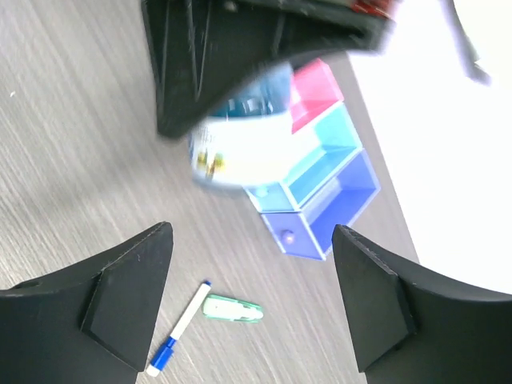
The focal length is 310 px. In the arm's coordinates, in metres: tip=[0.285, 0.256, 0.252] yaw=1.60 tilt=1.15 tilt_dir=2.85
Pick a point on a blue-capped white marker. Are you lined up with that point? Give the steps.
Blue-capped white marker: at (164, 354)
Spot straight below the gripper: (129, 238)
Gap right in the image ≈ 0.042 m
Gap up in the image ≈ -0.122 m
Image right, in the arm's axes = (cos(yaw), sin(yaw)) = (cos(1.60), sin(1.60)) = (-0.029, 1.000)
Image up, in the arm's axes = (-sin(yaw), cos(yaw)) = (-1.000, -0.029)
Move = gap right · image right + gap up · image up = 0.042 · (-0.029, 1.000) + (-0.122) · (-1.000, -0.029) = (0.121, 0.046) m
Target = tip + move = (0.285, 0.256) + (0.121, 0.046) = (0.406, 0.302) m
Length of the move = √(0.121² + 0.046²) = 0.129 m
Lined up (within 0.02 m)? 0.129 ≥ 0.02, so no
